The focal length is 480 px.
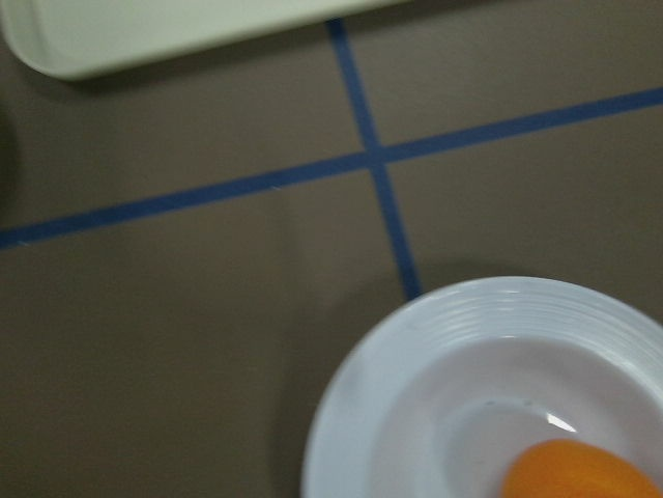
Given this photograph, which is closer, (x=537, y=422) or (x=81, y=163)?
(x=537, y=422)

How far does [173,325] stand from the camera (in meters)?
0.26

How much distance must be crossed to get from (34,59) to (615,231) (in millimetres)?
337

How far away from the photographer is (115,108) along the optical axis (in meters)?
0.28

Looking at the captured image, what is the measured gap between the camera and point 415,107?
10.85 inches

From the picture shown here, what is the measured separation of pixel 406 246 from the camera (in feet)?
0.87

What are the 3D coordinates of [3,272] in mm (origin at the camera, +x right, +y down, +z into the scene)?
(-180, 12, 263)

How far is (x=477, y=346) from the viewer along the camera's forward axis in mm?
235

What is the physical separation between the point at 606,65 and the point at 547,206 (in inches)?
3.65

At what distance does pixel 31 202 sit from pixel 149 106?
85 millimetres

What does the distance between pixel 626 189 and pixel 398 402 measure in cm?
17.5

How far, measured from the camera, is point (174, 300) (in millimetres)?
261

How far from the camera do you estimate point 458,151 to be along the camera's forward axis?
0.894ft

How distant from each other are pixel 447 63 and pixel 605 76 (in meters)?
0.09

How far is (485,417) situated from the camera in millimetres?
245

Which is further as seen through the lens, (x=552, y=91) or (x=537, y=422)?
(x=552, y=91)

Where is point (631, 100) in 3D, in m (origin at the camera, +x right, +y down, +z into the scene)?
(0.173, -0.087, 0.276)

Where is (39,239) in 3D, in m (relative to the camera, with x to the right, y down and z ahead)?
(-0.161, -0.007, 0.265)

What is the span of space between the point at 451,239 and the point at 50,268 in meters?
0.22

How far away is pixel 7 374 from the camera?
0.26 meters

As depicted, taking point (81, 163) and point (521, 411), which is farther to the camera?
point (81, 163)
